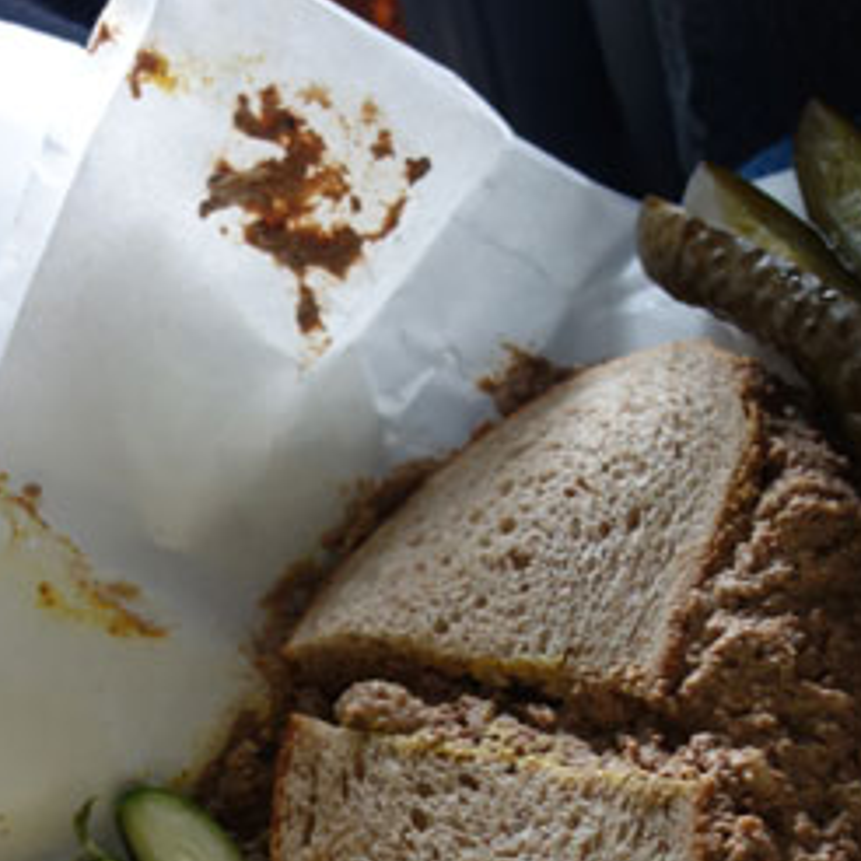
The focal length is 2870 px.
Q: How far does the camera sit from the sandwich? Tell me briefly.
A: Depth: 49.0 centimetres.
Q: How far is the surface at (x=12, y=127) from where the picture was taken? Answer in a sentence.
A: That's 52.9 centimetres.
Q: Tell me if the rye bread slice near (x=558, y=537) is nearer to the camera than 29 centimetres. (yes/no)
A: no
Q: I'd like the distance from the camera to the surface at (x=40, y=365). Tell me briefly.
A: Somewhere near 51.0 centimetres.
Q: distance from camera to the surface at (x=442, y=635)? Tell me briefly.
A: 51.2 centimetres or so.
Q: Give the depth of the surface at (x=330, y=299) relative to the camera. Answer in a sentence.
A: It's about 53.1 centimetres away.
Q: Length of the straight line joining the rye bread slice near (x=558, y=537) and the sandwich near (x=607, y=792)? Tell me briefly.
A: ~4.8 centimetres
